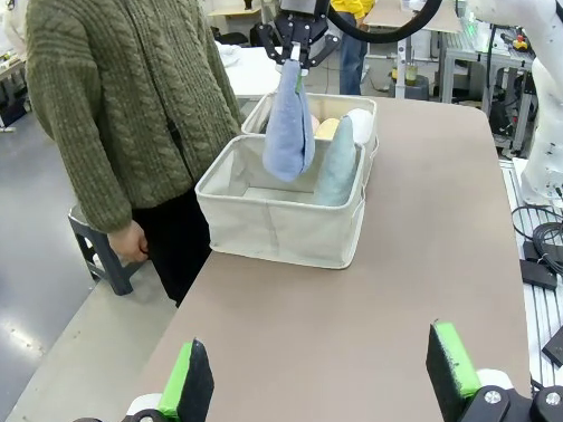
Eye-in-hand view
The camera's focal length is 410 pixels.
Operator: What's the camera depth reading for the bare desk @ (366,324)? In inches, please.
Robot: 25.0
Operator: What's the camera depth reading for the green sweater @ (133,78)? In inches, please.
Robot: 25.4
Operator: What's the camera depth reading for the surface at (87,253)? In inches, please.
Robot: 72.7
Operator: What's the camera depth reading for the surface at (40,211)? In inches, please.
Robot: 89.5
